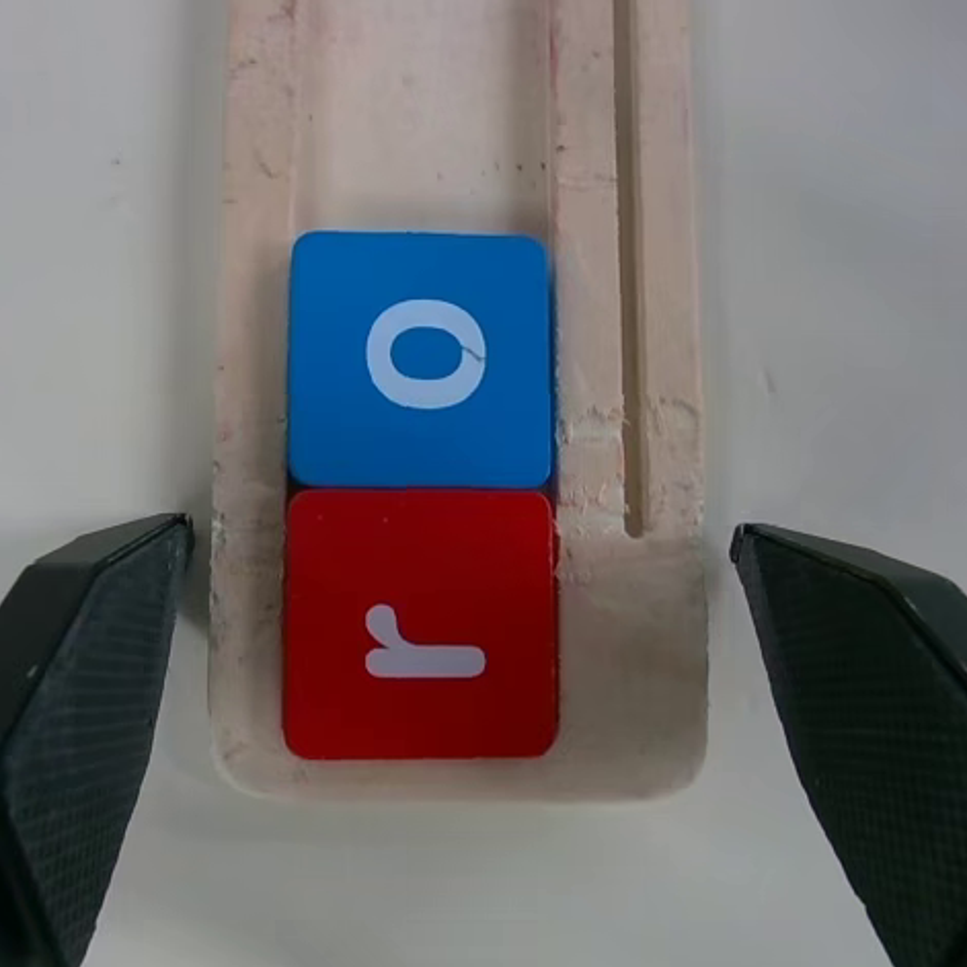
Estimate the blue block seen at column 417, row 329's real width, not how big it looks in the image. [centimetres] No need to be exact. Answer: About 3 cm.
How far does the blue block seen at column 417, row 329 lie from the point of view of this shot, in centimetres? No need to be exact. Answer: About 10 cm.
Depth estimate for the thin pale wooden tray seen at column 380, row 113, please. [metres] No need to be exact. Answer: About 0.11 m.
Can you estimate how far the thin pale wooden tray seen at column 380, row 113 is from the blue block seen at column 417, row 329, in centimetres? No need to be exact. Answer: About 4 cm.
